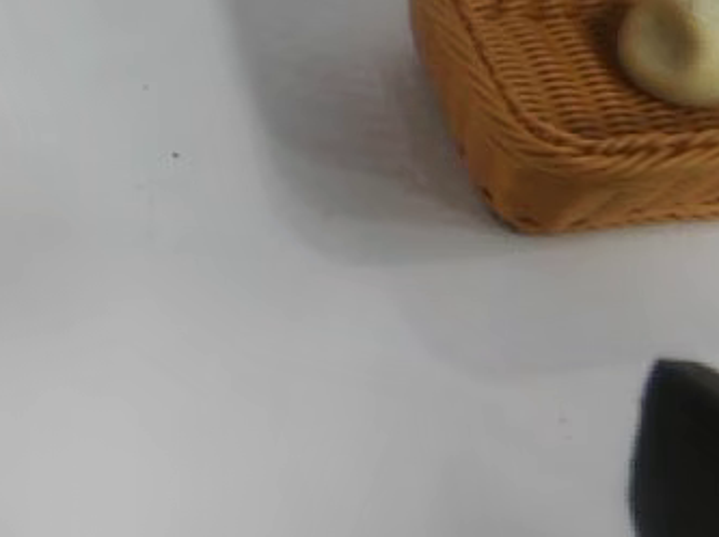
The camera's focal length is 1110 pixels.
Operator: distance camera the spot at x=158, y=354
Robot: About 0.425 metres.
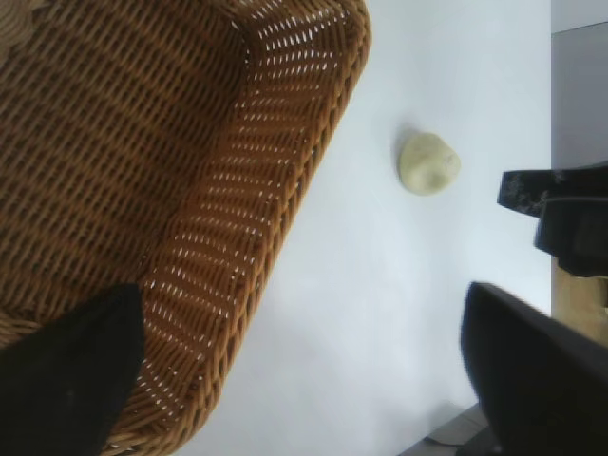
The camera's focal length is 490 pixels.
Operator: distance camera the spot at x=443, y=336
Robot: About 0.540 metres.
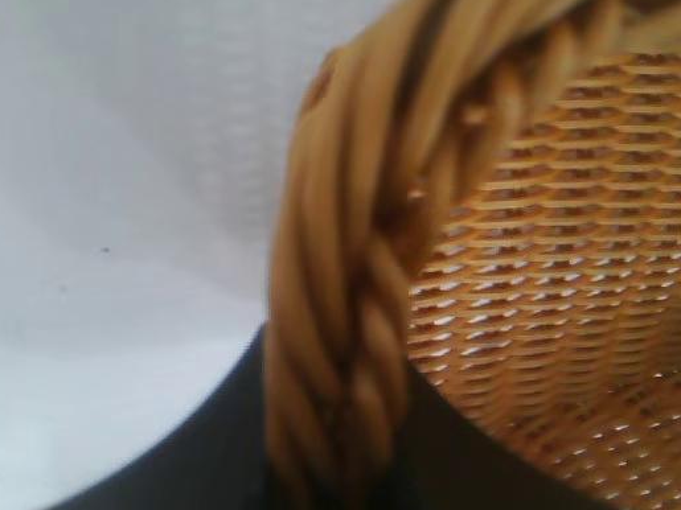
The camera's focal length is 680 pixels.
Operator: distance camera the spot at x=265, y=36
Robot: About 0.203 metres.
